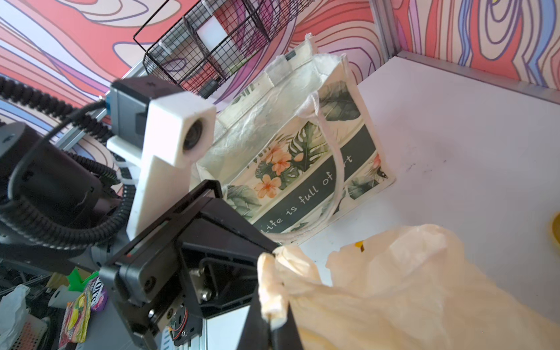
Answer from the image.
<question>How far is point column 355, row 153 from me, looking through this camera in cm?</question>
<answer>35.7 centimeters</answer>
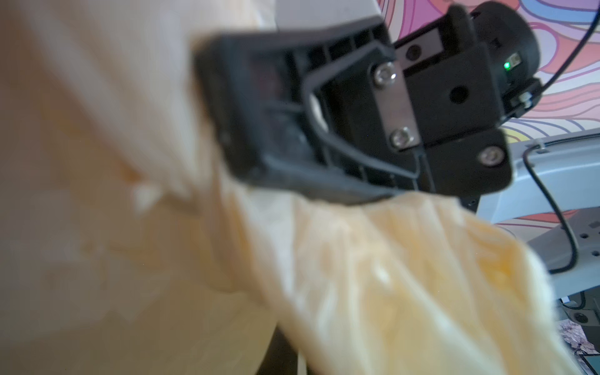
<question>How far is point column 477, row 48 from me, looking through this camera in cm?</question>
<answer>7.5 centimeters</answer>
